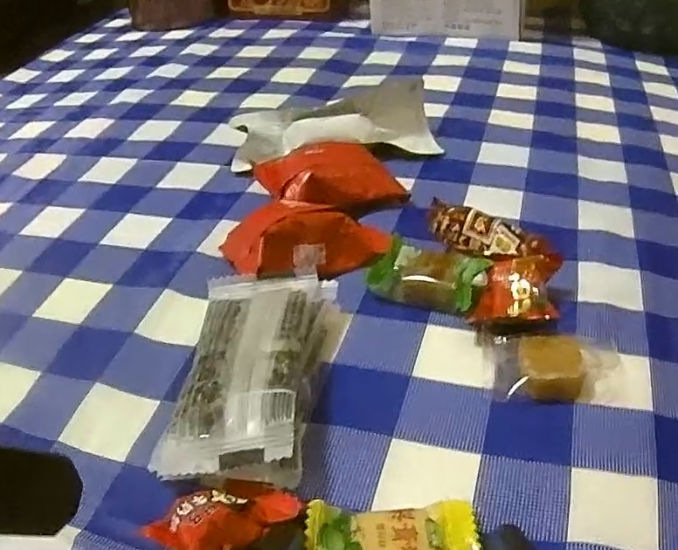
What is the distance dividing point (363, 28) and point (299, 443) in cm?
48.7

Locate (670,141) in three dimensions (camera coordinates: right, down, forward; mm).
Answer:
(204, -91, 368)

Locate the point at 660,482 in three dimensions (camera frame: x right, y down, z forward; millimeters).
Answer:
(96, 60, 170)

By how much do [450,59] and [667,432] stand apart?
1.236ft

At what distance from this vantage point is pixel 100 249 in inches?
11.75

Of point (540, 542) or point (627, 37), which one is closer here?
point (540, 542)

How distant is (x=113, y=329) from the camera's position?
24.7 centimetres

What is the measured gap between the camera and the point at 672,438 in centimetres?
18.4

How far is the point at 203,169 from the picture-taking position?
0.357 meters

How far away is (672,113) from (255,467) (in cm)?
38.5

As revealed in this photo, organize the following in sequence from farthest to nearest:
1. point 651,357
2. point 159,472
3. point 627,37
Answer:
point 627,37 → point 651,357 → point 159,472

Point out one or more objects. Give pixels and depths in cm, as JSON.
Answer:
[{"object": "green-ended sweet", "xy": [426, 282], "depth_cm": 23.9}, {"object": "blue-and-white checked tablecloth", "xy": [619, 409], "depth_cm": 19.6}, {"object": "red candy", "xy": [217, 522], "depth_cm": 15.7}, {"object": "silver pouch", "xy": [348, 125], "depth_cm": 34.8}, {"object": "small red sweet", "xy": [518, 295], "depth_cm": 22.3}, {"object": "brown patterned sweet", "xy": [479, 230], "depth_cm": 26.4}]

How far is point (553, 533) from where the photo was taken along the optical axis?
0.526 feet

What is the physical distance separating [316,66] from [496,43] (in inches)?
6.26

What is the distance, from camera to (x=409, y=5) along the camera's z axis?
543mm

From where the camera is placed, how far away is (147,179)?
0.353 metres

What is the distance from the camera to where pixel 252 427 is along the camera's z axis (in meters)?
0.177
